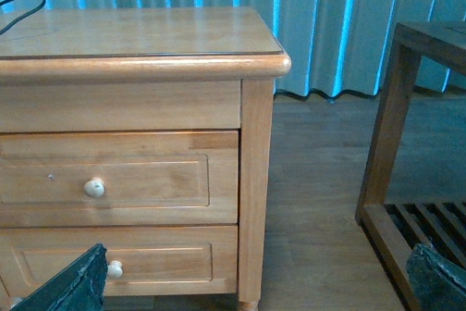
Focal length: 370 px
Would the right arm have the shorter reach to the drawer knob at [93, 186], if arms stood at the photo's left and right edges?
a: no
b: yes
a
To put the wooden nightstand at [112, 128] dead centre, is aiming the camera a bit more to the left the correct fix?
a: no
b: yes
b
